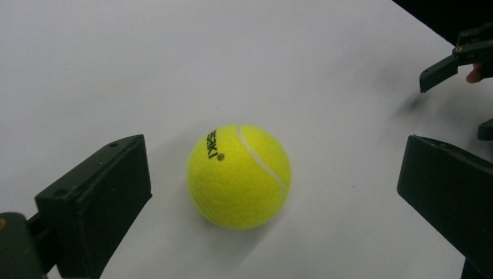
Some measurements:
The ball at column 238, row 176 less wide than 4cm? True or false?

False

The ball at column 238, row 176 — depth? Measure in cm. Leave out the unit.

13.3

